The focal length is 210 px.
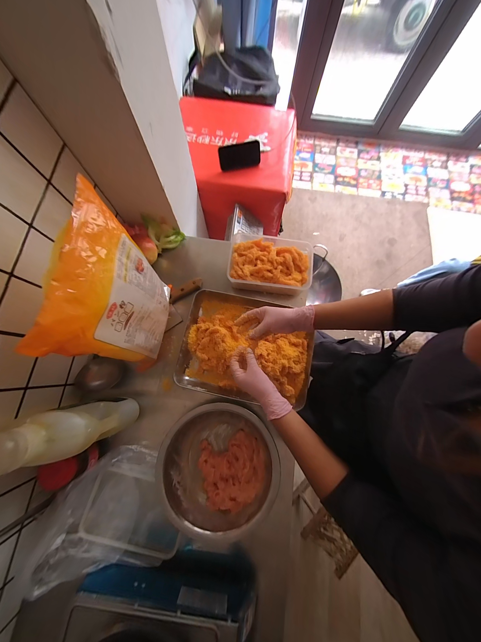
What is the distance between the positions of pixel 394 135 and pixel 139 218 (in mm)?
2561

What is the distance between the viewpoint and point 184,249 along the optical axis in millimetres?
723

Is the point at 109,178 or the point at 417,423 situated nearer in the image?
the point at 417,423

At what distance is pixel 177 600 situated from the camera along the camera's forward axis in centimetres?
43.2

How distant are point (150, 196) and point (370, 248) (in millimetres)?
1670

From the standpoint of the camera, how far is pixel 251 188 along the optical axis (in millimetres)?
822

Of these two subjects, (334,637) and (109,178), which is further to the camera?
(334,637)

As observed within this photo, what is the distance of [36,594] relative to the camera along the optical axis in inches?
17.04

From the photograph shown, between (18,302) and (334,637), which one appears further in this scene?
(334,637)

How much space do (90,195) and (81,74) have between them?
181 millimetres

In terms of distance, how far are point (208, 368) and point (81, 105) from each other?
0.59 meters

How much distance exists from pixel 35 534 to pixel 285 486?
581mm

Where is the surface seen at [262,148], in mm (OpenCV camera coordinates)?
(86, -680, 835)

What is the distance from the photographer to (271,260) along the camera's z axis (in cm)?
61.0

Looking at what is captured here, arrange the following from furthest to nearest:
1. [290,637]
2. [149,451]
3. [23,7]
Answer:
[290,637] > [149,451] > [23,7]

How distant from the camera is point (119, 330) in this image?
0.40 m

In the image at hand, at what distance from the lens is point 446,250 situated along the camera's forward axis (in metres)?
1.94

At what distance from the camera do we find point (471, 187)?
1819 millimetres

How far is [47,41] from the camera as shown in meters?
0.31

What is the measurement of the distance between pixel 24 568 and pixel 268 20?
2449 millimetres

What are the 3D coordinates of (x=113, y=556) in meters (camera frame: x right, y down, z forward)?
(-0.297, 0.551, 0.496)

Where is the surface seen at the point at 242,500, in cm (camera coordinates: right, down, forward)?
(0.5, 43.1, 50.8)

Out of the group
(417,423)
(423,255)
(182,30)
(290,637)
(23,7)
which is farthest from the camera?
(423,255)
